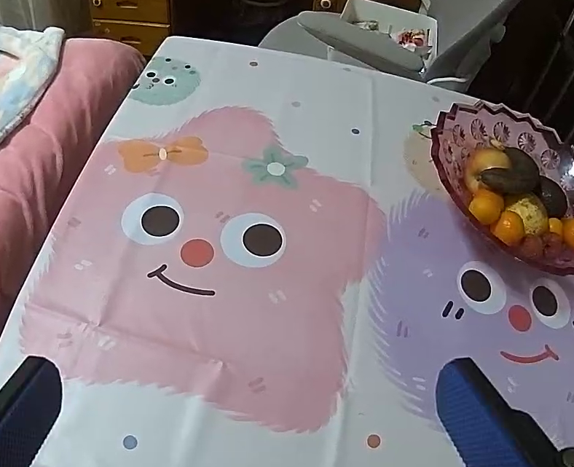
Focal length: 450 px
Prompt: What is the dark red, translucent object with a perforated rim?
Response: It is a bowl or basket containing assorted fruit.

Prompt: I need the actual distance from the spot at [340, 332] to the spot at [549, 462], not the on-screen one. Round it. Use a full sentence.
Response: Between the spot at [340, 332] and the spot at [549, 462], the distance is 36 cm.

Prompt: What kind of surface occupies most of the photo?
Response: It is a table surface covered with a pale cloth printed with fluffy, smiling cartoon characters.

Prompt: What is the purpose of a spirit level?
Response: A spirit level is used to check whether a surface is perfectly horizontal or vertical.

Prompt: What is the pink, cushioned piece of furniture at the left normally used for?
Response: Sitting or resting

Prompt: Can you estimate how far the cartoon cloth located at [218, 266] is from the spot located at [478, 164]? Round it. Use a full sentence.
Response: As the crow flies, the spot located at [478, 164] to the cartoon cloth located at [218, 266] is 33 cm.

